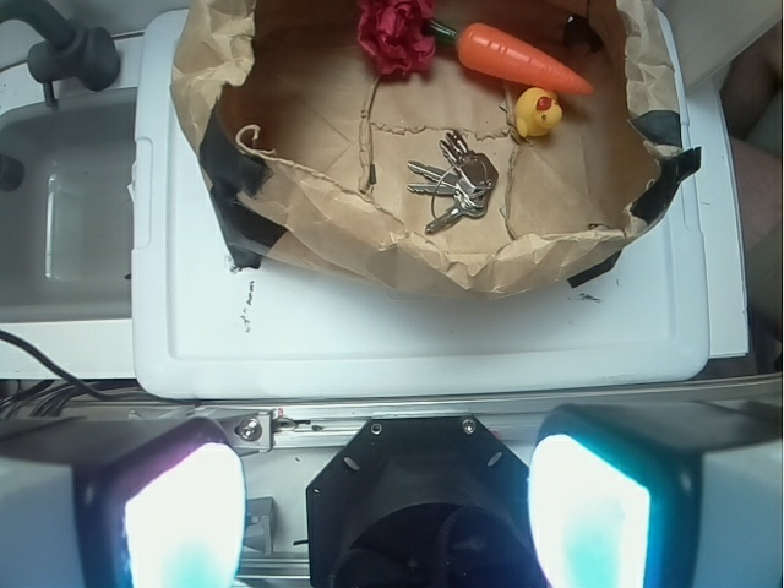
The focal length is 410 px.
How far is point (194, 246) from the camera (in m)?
0.29
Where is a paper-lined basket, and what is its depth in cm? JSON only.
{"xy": [368, 250], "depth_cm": 16.4}
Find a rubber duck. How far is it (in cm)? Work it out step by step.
Location: (538, 113)
Edge pixels: (539, 88), (539, 137)
Span in the image = 137 - 88 = 49 px
True span ≈ 3.2 cm
Distance from the camera = focal length * true span / span in the image = 410 * 3.2 / 49 = 26.8 cm
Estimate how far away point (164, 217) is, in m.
0.29
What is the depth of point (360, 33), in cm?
25.5
